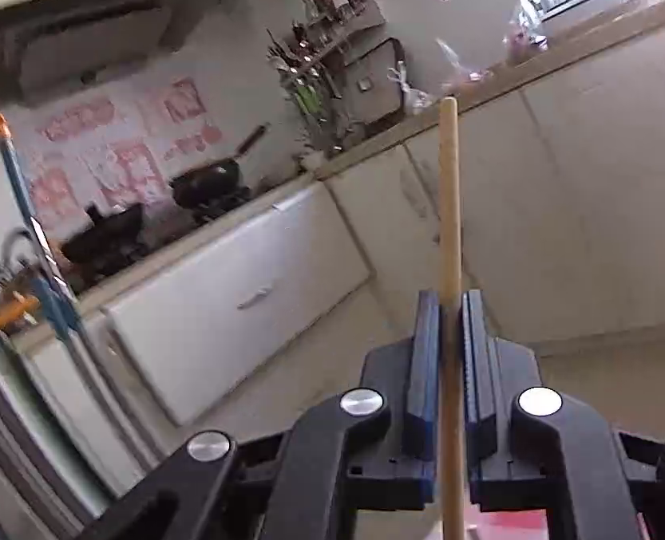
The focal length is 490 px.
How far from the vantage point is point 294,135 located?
2.064 meters

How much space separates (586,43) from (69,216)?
1644mm

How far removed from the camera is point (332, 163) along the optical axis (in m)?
1.450

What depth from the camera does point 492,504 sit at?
0.071 metres

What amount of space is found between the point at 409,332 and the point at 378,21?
44.34 inches

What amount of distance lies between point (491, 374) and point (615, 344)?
4.091ft

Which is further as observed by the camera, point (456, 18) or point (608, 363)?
point (456, 18)

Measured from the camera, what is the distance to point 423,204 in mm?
1291

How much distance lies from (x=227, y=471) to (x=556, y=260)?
117.1 centimetres

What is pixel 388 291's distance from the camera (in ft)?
5.116

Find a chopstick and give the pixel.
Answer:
[449,212]

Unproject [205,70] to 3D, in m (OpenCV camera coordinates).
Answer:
(-0.574, -0.810, 1.926)

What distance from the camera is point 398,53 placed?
1670 mm

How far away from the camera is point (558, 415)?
7.3cm

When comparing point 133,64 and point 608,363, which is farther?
point 133,64

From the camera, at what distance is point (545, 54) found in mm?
873

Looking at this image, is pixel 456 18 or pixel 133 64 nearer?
pixel 456 18

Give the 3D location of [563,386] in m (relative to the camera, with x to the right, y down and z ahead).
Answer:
(0.580, 0.324, 1.160)
